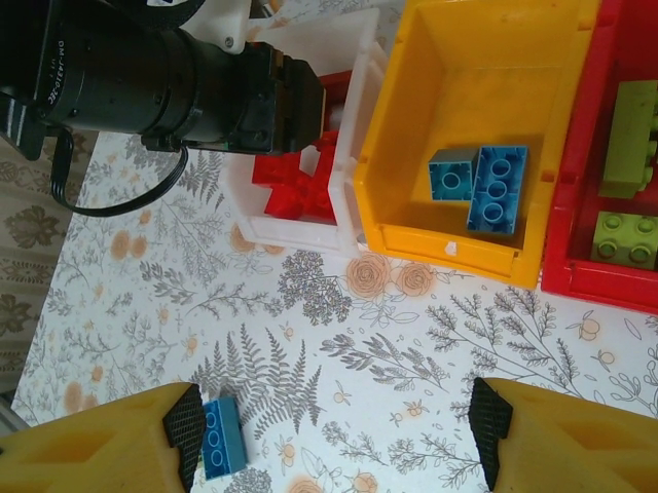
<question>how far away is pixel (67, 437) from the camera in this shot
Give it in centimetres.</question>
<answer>6.9 cm.</answer>
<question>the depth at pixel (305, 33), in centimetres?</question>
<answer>32.3 cm.</answer>
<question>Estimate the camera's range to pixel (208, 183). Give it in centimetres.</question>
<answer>46.1 cm.</answer>
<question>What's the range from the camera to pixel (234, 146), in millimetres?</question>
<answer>249 mm.</answer>
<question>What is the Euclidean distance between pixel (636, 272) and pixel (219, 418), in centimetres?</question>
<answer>33.5 cm.</answer>
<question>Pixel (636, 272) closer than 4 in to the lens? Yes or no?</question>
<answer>No.</answer>
